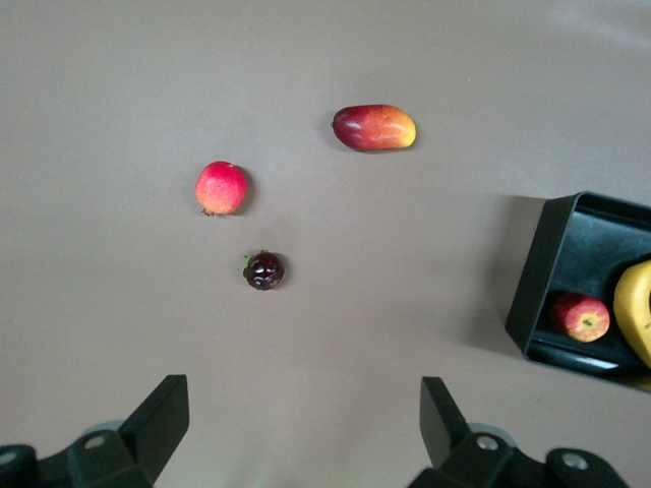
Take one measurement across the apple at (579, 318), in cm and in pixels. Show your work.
Physical size ≈ 6.5 cm
Edge pixels: (573, 338), (587, 295)
Size in the image = √((587 - 573)² + (338 - 295)²) = 45 px
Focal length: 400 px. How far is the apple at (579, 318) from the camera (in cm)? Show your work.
Depth = focal length · physical size / size in the image = 400 · 6.5 / 45 = 57.8 cm
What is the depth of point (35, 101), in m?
0.648
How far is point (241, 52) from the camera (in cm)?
61.2
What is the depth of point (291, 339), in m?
0.668
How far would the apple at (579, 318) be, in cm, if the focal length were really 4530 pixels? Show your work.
Depth = focal length · physical size / size in the image = 4530 · 6.5 / 45 = 654.3 cm
